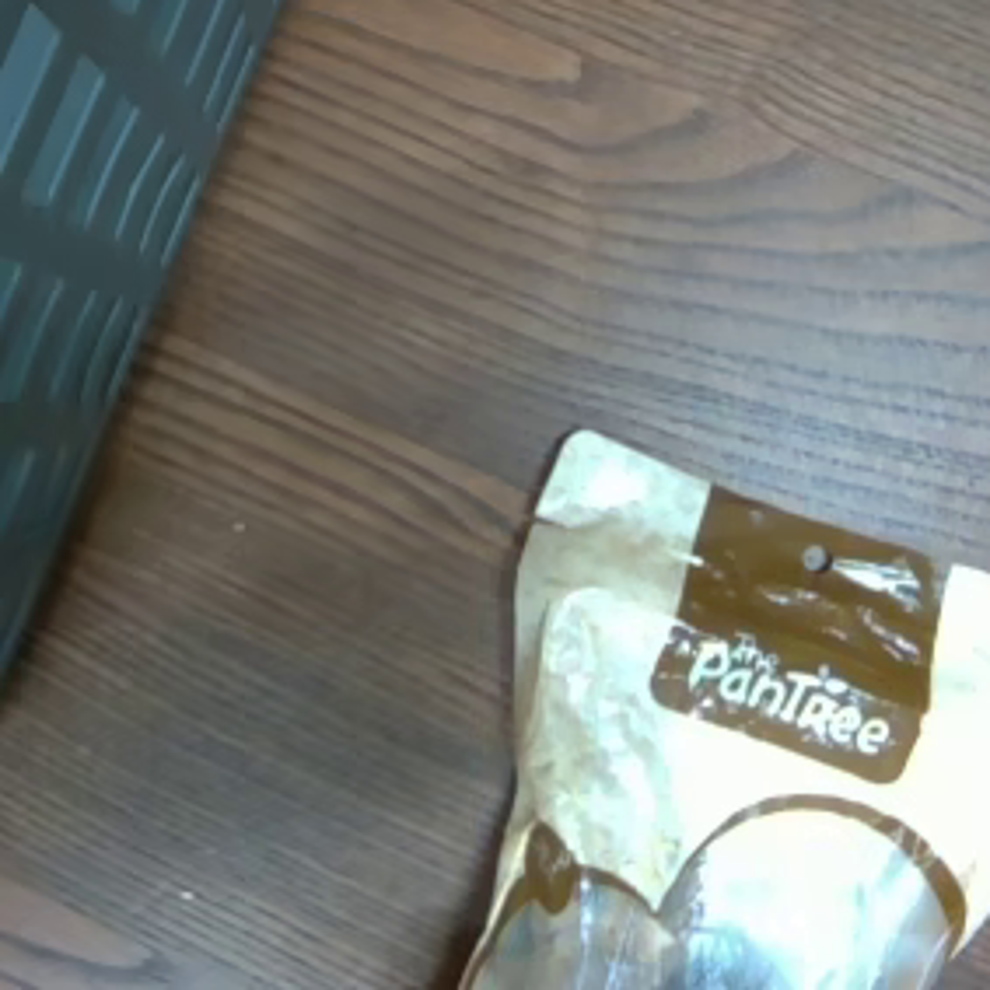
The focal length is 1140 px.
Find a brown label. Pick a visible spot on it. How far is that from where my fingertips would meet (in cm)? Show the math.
Where the fingertips would meet: pixel (461, 766), depth ≈ 9.5 cm
Brown label: pixel (799, 652), depth ≈ 30.2 cm
Forward = object depth - fingertip depth = 30.2 - 9.5 = 20.7 cm
Right of the fingertips ≈ 8.8 cm
Down from the fingertips ≈ 4.3 cm
Straight-line distance = sqrt(forward^2 + right^2 + down^2) = sqrt(20.7^2 + 8.8^2 + 4.3^2) = 22.9 cm
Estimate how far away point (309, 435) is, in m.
0.33
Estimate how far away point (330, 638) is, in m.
0.33
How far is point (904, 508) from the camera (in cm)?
32.0
